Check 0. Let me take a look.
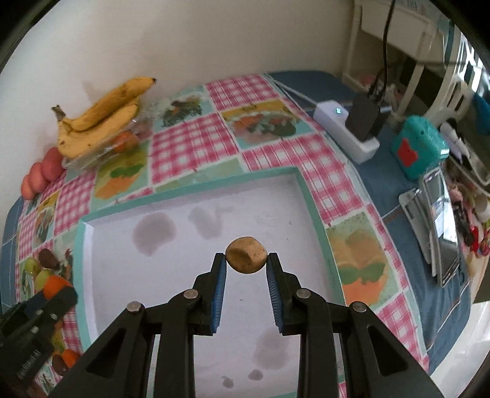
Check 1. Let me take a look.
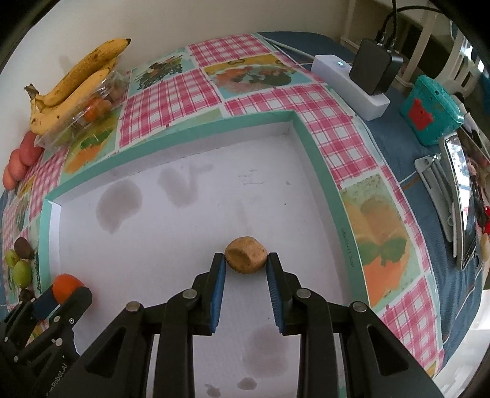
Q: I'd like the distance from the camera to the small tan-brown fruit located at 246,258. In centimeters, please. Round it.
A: Approximately 11 cm.
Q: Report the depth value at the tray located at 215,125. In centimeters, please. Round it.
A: It's about 14 cm away.
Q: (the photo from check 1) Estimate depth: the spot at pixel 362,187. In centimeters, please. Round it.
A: Looks like 15 cm.
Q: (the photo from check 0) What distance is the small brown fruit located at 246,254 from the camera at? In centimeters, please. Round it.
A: 11 cm from the camera.
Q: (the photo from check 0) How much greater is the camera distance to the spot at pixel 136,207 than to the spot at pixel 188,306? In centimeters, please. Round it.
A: Close to 13 cm.
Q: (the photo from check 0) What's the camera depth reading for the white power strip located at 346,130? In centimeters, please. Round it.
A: The white power strip located at 346,130 sits about 23 cm away.
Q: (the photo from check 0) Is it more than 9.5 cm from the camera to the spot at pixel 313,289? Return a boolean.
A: true
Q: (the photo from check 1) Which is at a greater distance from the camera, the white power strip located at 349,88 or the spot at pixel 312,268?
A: I'd go with the white power strip located at 349,88.
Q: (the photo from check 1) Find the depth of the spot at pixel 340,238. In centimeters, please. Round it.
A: 12 cm.
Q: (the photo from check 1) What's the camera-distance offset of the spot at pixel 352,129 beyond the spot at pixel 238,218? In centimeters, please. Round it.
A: It's 2 cm deeper.
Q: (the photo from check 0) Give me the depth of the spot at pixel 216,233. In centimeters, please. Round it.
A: Somewhere near 20 cm.
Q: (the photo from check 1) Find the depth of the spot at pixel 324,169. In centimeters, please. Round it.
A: Roughly 12 cm from the viewpoint.
